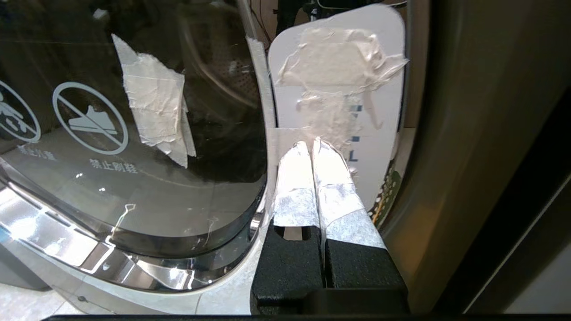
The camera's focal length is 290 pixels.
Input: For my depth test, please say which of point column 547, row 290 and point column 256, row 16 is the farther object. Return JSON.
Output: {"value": "point column 547, row 290"}
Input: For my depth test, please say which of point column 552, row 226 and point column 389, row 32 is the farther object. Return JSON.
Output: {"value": "point column 552, row 226"}
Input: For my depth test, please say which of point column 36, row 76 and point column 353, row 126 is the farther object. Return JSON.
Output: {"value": "point column 36, row 76"}
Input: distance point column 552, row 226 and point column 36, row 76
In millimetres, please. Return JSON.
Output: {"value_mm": 349}
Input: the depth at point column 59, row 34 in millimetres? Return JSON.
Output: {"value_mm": 172}
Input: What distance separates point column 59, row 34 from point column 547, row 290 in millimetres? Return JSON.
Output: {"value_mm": 358}
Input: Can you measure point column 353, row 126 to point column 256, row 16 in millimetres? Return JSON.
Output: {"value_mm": 70}
